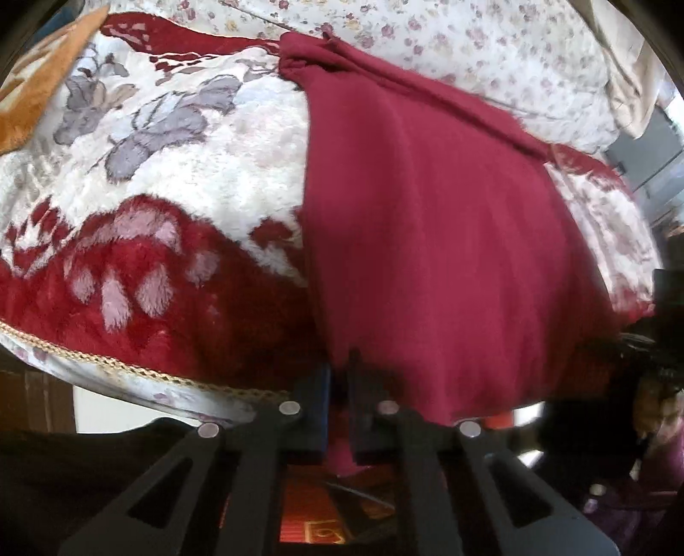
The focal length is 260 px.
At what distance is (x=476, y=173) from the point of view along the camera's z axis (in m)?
0.199

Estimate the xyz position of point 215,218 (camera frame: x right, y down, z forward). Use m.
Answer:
(-0.065, -0.036, 0.124)

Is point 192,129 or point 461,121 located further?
point 461,121

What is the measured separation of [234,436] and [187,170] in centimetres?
13.8

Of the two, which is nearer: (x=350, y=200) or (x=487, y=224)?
(x=350, y=200)

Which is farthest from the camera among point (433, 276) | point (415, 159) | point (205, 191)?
point (415, 159)

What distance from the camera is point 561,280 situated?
19.4 centimetres

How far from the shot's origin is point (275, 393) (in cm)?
12.6

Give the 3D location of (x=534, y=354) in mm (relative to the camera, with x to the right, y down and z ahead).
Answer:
(154, 53, 159)

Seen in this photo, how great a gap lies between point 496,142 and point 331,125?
0.764 feet

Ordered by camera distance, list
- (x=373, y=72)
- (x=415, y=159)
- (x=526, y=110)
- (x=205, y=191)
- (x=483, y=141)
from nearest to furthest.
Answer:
(x=205, y=191)
(x=415, y=159)
(x=373, y=72)
(x=483, y=141)
(x=526, y=110)

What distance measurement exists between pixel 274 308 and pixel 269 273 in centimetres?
1.8

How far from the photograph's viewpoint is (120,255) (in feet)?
0.330

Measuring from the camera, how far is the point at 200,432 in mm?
60

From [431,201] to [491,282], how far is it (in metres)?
0.071

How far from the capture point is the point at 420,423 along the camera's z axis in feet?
0.219

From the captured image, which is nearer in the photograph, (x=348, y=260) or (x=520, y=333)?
(x=348, y=260)

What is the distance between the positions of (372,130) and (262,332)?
0.157 meters

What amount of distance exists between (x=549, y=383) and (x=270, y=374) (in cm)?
21.6

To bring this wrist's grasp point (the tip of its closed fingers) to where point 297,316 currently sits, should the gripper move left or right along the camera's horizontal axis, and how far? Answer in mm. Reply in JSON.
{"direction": "left", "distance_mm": 20}

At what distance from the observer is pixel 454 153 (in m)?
0.201

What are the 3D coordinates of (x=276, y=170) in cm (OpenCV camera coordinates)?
(-3.8, -7.2, 14.7)

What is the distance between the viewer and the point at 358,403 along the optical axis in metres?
0.079

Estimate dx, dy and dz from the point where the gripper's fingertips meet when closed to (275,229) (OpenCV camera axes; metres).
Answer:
(-0.033, -0.066, 0.005)

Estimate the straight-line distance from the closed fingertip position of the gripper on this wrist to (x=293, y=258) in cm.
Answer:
5.5

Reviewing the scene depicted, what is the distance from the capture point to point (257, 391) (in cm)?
12.4

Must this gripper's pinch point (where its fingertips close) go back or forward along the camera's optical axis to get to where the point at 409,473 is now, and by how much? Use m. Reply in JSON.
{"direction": "back", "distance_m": 0.082}
